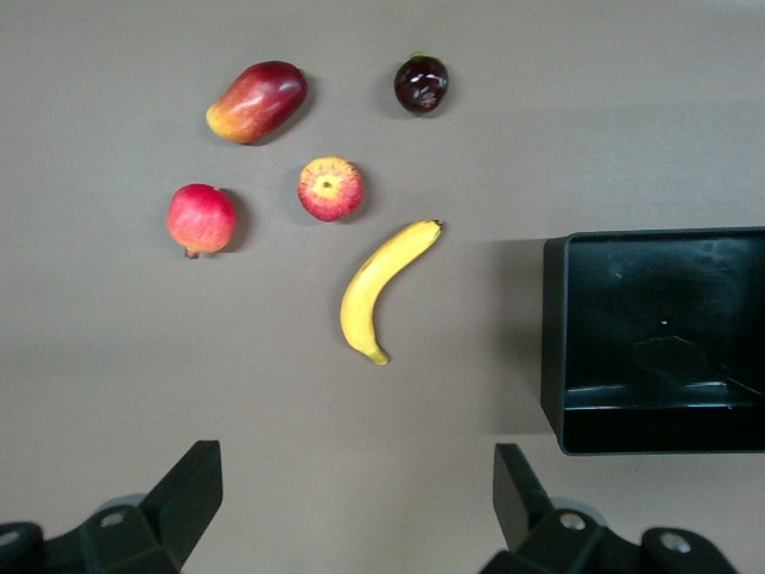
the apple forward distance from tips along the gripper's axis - 14.1 inches
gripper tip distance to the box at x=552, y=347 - 16.3 inches
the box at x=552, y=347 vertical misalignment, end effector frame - 1.3 inches down
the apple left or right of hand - left
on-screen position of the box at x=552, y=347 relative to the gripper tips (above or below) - above
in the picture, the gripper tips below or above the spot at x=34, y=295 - below
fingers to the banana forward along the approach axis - 15.3 inches
